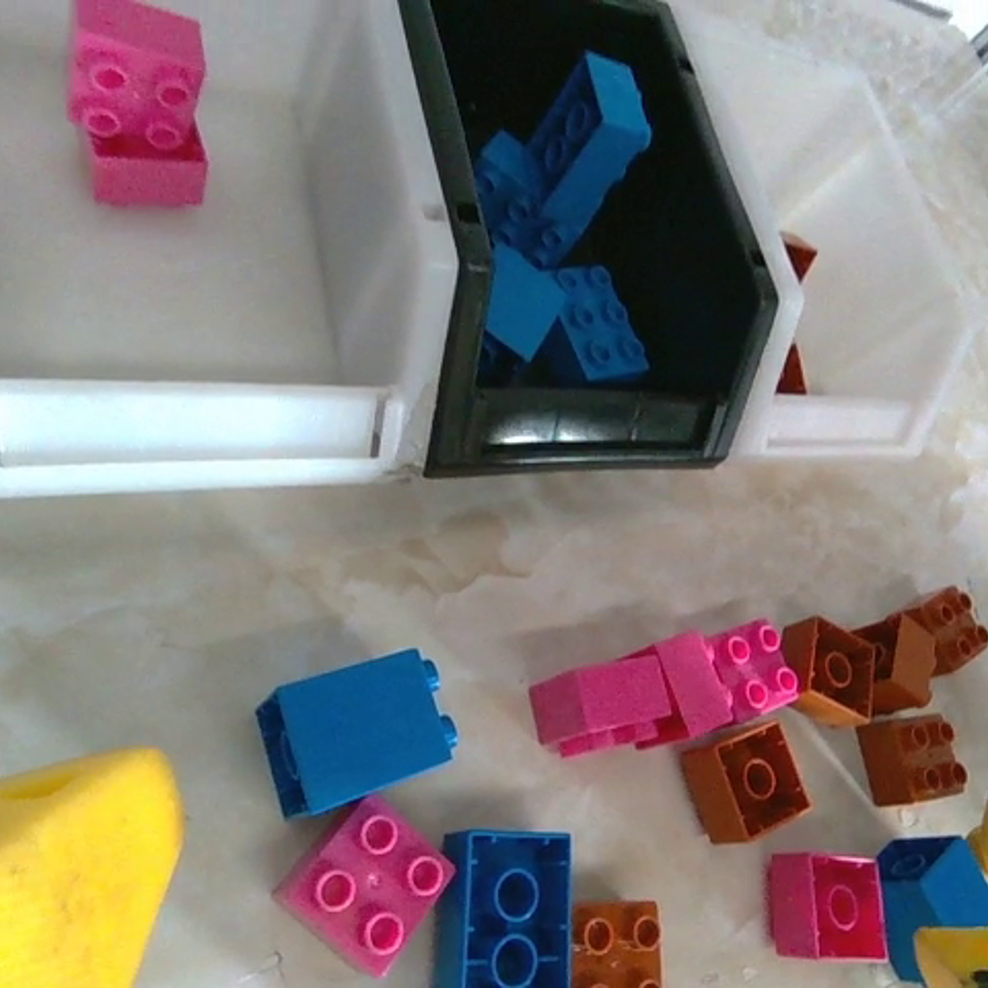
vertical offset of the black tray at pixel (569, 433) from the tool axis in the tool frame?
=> 2.5 cm down
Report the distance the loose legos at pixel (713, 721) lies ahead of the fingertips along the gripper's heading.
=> 13.1 cm
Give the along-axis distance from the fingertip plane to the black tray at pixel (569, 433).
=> 18.0 cm
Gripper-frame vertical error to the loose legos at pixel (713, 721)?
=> 10.4 cm down
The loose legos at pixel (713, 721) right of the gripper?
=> yes
